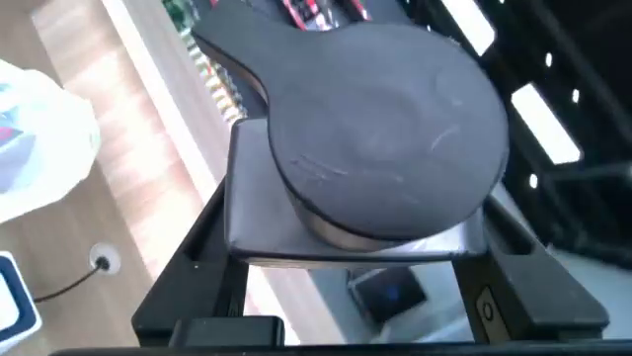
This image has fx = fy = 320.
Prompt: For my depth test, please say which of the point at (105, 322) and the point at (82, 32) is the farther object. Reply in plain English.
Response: Of the pair the point at (105, 322) and the point at (82, 32), the one farther out is the point at (82, 32).

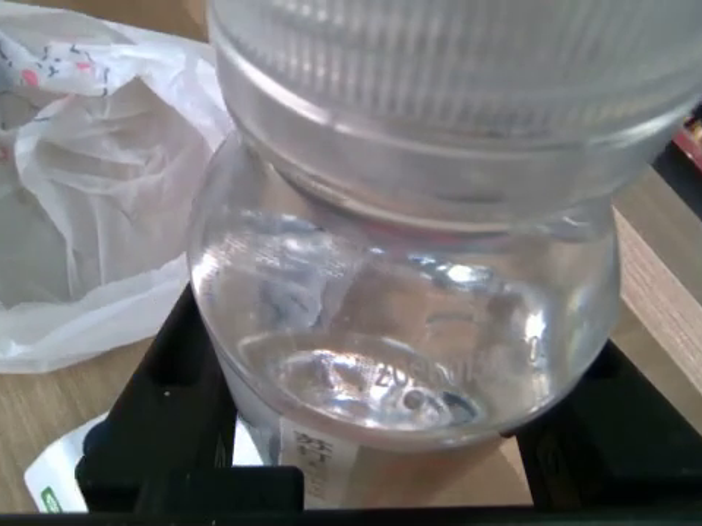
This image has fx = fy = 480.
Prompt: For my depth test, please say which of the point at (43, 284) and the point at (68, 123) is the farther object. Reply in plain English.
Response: Of the pair the point at (43, 284) and the point at (68, 123), the one farther out is the point at (68, 123).

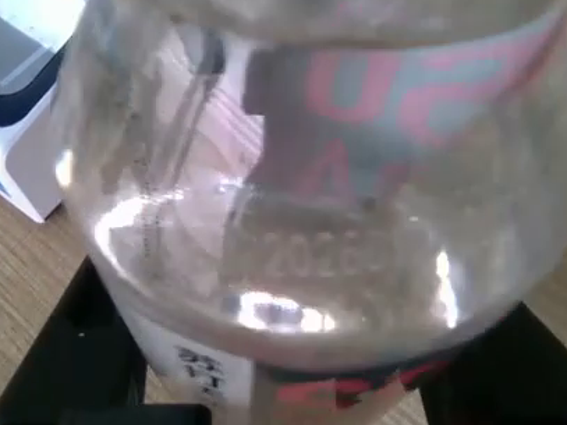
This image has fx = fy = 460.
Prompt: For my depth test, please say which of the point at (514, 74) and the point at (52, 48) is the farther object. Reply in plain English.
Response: Of the pair the point at (514, 74) and the point at (52, 48), the one farther out is the point at (514, 74).

